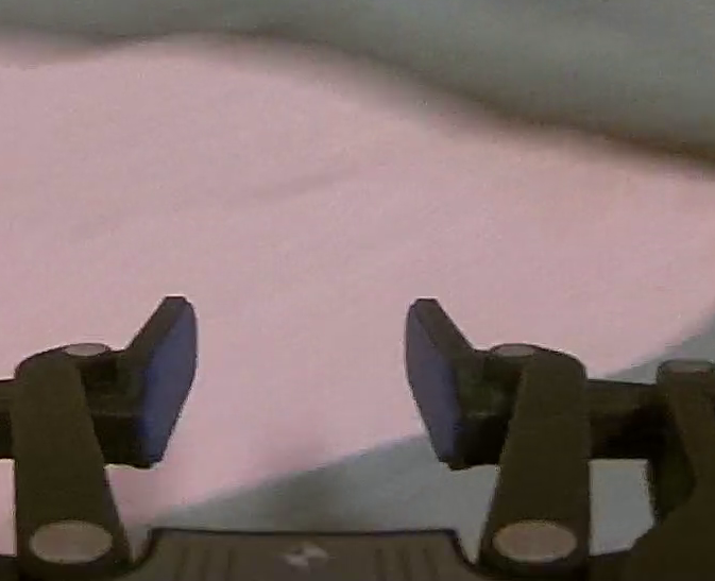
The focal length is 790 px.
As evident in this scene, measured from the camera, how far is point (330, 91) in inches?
13.65

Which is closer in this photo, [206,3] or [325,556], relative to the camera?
[325,556]

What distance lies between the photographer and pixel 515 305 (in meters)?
0.330

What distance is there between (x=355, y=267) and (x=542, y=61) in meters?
0.131

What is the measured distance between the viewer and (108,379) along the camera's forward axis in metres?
0.101

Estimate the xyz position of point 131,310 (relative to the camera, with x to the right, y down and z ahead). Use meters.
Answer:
(-0.091, 0.010, 0.312)

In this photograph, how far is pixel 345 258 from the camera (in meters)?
0.327

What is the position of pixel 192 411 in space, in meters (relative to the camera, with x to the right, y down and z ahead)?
(-0.063, 0.049, 0.304)

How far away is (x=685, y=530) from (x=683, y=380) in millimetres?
34

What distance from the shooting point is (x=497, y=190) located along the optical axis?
343mm

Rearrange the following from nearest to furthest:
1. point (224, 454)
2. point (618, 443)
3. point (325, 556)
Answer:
point (325, 556)
point (618, 443)
point (224, 454)

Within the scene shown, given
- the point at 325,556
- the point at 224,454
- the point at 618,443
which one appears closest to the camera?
the point at 325,556

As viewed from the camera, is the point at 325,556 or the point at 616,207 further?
the point at 616,207

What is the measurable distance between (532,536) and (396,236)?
0.879 feet

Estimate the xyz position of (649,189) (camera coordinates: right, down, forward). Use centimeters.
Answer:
(13.7, -4.3, 35.1)

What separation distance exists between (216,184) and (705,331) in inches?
8.71

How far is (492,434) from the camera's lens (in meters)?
0.099

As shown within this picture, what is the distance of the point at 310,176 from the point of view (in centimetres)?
33.6

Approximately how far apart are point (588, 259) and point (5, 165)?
26.0cm

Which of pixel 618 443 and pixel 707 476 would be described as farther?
pixel 618 443

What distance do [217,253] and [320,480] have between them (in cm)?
10.2

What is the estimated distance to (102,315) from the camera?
1.017 feet

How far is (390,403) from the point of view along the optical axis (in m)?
0.312
